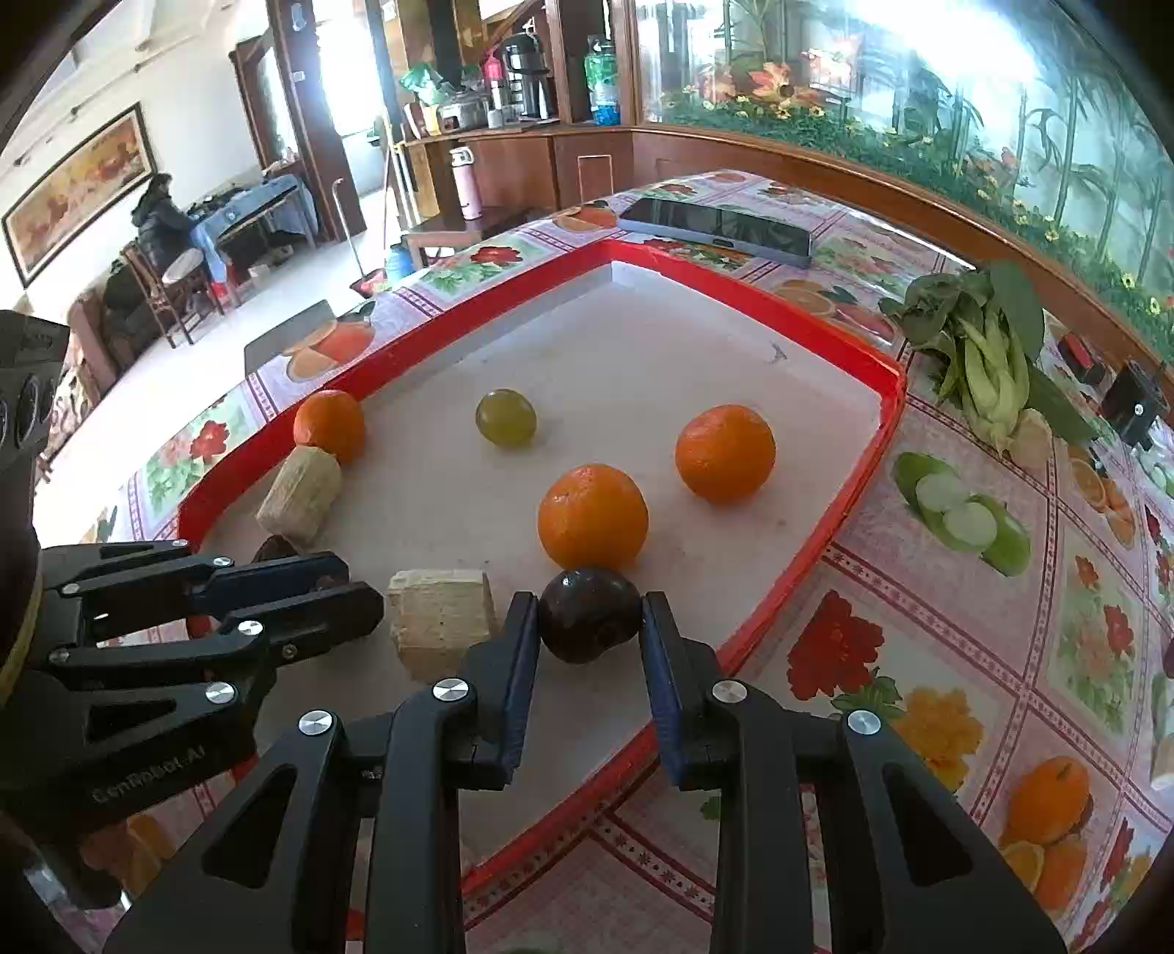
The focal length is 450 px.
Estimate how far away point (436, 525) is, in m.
0.168
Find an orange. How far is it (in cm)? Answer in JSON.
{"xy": [593, 514], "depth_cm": 13.2}
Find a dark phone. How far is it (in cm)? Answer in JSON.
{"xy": [748, 233], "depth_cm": 30.9}
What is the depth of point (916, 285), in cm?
25.1
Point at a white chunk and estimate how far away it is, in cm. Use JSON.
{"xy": [307, 485], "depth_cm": 15.6}
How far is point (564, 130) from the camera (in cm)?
102.4
